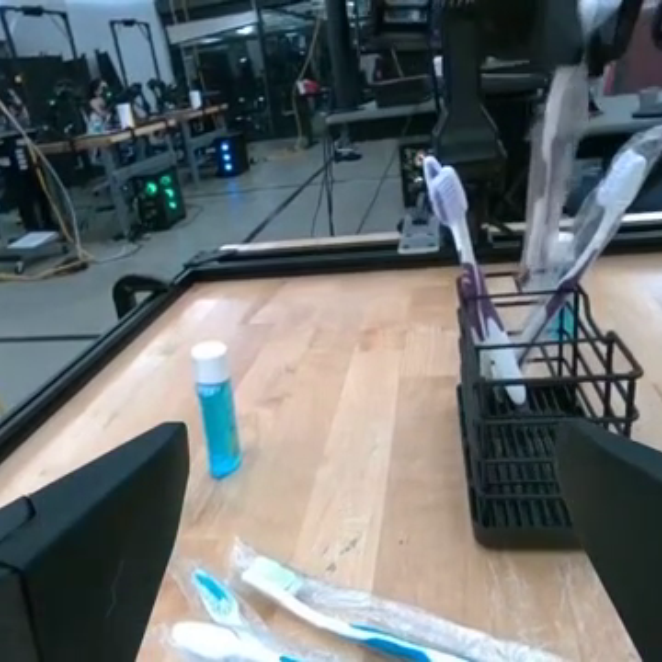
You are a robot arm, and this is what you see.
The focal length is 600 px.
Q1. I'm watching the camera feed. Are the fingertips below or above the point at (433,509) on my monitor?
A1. above

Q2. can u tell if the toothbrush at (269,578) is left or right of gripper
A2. left

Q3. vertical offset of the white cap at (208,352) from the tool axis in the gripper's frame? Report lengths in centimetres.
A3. down 8.7

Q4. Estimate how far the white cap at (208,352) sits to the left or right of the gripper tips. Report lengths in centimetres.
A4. left 8.0

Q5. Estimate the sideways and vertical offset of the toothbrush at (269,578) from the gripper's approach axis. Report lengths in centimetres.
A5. left 3.4 / down 17.1

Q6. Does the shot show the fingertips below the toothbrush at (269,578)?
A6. no

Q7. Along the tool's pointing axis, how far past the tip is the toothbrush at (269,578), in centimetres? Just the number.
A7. 15.5

